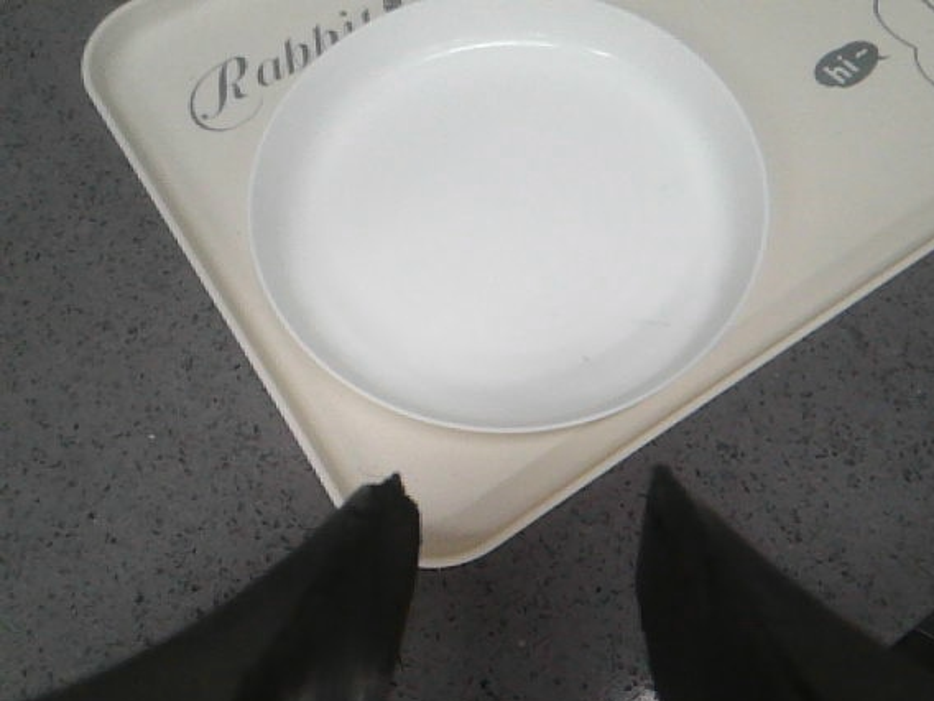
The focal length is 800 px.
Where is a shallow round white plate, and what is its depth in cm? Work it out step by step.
Position in the image: (510, 201)
Edges: (250, 215), (767, 215)
Apparent size = 767 - 250 = 517 px
Physical size ~ 18.5 cm
Depth = focal length * physical size / apparent size = 800 * 18.5 / 517 = 28.6 cm
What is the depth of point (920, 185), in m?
0.313
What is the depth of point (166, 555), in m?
0.260
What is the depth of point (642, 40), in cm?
32.1
